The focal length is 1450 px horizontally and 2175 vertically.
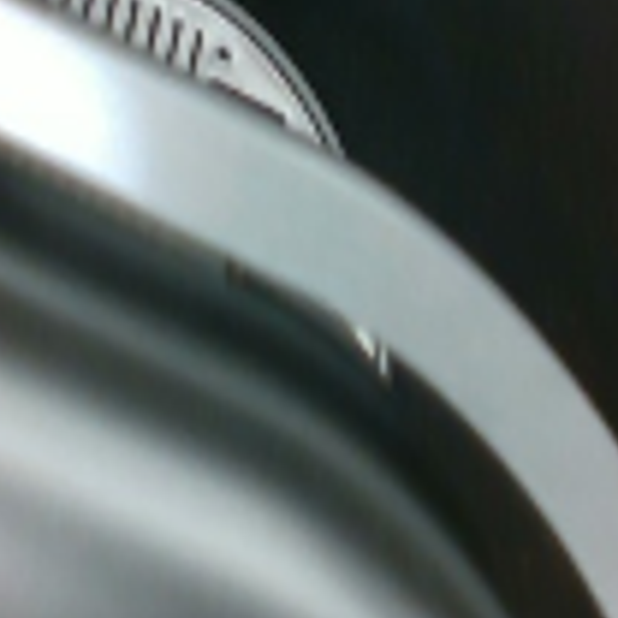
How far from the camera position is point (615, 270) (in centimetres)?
41.6

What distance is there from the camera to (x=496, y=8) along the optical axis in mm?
406

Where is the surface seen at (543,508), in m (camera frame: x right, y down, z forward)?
(0.019, 0.011, 0.118)

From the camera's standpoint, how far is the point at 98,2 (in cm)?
37.1

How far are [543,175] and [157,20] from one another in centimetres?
11.4

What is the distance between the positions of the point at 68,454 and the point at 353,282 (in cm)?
2.3

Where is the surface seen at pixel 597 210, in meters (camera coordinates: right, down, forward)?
(0.081, -0.018, 0.413)

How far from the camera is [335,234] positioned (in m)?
0.111

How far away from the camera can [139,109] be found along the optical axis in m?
0.114

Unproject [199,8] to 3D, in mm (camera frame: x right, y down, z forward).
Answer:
(-28, -51, 374)

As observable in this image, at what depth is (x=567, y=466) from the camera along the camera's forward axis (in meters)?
0.119

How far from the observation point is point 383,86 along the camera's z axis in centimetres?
40.4

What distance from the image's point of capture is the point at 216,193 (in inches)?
4.46

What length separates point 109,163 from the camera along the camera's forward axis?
114 mm
